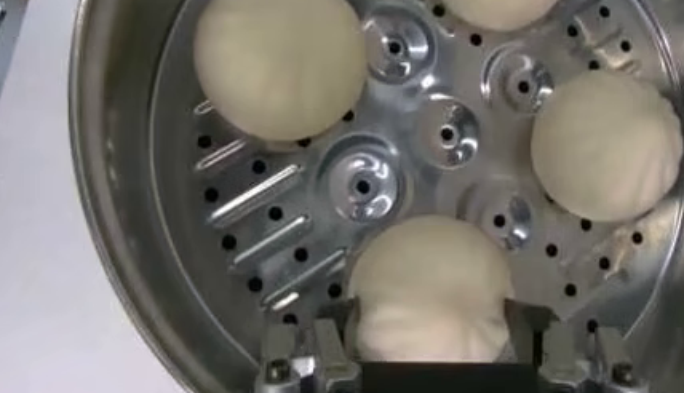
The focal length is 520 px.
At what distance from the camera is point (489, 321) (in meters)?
0.23

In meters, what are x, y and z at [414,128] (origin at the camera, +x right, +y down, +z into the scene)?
(0.036, -0.033, 0.255)

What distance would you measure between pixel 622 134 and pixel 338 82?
5.05 inches

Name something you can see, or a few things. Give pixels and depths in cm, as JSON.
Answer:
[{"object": "bun", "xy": [430, 293], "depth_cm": 22.9}]

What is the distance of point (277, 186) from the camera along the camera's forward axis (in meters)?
0.25

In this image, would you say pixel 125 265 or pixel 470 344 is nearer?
pixel 125 265

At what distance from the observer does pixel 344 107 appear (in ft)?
0.76

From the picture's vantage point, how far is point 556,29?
26.1cm

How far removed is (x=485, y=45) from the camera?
260 mm

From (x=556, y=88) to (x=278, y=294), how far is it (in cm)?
16.9

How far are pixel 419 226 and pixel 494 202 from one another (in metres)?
0.04

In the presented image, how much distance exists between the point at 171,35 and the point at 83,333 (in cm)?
23.8

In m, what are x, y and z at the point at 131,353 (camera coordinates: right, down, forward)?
(-0.144, 0.109, 0.384)

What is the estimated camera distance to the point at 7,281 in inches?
15.19

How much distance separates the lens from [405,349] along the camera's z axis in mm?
225

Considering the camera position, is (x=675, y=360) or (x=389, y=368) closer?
(x=389, y=368)

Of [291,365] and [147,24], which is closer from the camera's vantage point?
[291,365]

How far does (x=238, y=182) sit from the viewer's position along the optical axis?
0.819 ft
